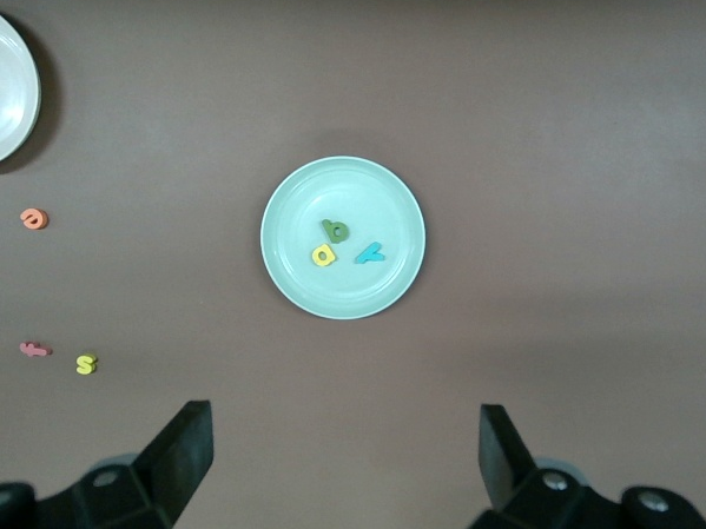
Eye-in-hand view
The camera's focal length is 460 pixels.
Q: fingertip offset to the plate at (373,227) in gripper frame? Roughly is fine.
right 1 cm, then up 4 cm, then forward 41 cm
